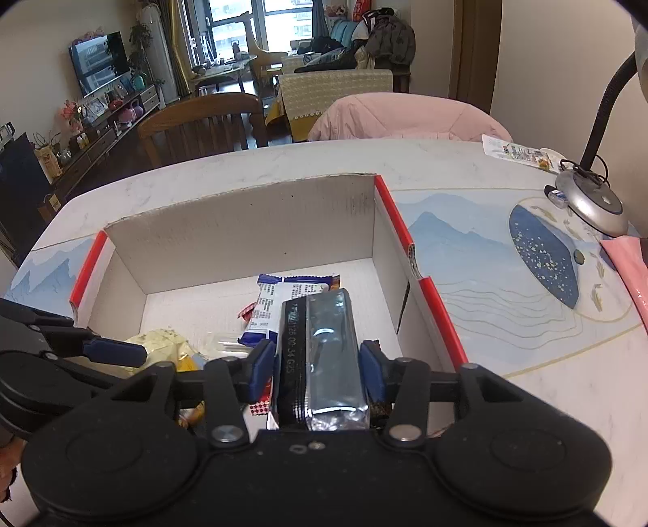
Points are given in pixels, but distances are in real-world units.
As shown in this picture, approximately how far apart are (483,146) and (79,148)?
10.651ft

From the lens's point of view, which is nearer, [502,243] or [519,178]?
[502,243]

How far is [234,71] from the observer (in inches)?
103.63

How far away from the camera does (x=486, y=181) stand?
42.9 centimetres

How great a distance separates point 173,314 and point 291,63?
253.1 centimetres

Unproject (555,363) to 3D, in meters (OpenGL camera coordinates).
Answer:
(0.241, -0.087, -0.227)

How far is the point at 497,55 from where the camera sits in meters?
1.400

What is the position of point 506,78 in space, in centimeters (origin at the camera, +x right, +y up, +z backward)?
(64.4, 67.7, -70.8)

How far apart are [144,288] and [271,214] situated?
18.2 centimetres

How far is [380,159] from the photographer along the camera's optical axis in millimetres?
480

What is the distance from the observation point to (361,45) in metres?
1.561

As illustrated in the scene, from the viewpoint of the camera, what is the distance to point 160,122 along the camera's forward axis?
2.660 feet

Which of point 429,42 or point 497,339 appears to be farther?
point 429,42

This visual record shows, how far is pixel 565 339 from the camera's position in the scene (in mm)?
241

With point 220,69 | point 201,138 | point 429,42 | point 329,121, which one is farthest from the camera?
point 220,69

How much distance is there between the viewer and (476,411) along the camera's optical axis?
0.061 m

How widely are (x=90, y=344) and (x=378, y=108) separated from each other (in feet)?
2.363

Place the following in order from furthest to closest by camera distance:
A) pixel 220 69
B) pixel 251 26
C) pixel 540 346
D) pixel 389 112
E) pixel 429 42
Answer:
pixel 251 26, pixel 220 69, pixel 429 42, pixel 389 112, pixel 540 346

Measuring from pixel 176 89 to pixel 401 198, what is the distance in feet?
15.829

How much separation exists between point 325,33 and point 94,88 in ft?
10.511

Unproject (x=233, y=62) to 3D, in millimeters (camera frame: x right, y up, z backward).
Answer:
(-1057, 2693, -2994)

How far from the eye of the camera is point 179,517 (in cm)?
3.3
